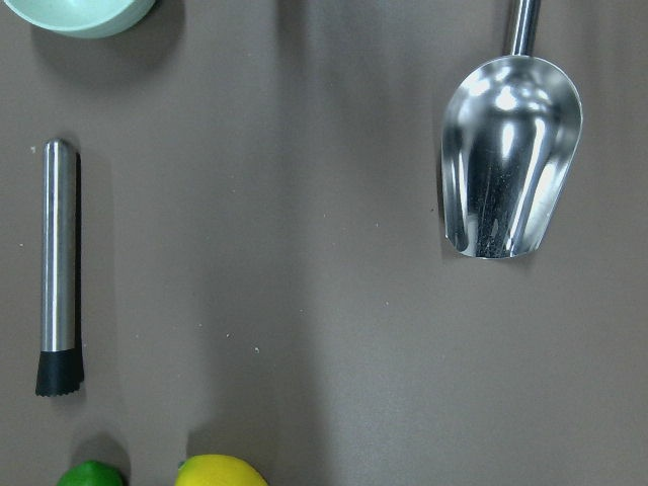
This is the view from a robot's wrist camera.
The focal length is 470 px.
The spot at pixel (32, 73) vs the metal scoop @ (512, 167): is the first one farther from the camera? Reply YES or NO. YES
